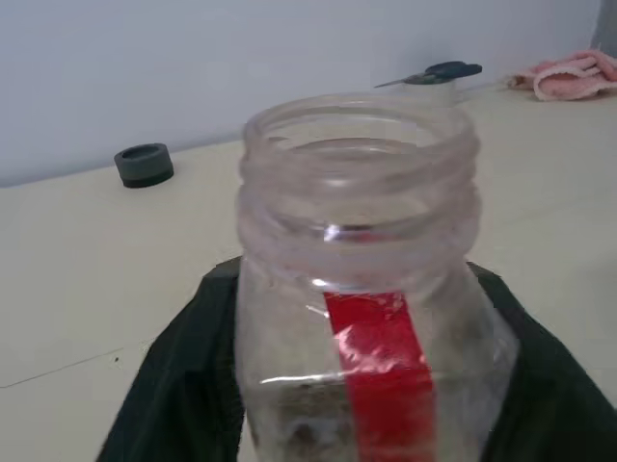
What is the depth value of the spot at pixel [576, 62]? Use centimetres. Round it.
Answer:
59 cm.
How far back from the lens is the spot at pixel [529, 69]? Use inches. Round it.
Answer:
I'd estimate 26 in.
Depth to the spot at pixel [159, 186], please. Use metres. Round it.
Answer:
I'd say 0.47 m.
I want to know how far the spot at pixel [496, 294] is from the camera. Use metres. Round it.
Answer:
0.07 m from the camera.
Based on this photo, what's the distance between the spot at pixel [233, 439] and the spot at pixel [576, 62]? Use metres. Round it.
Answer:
Estimated: 0.74 m.
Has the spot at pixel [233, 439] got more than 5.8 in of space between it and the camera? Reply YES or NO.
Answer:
NO.
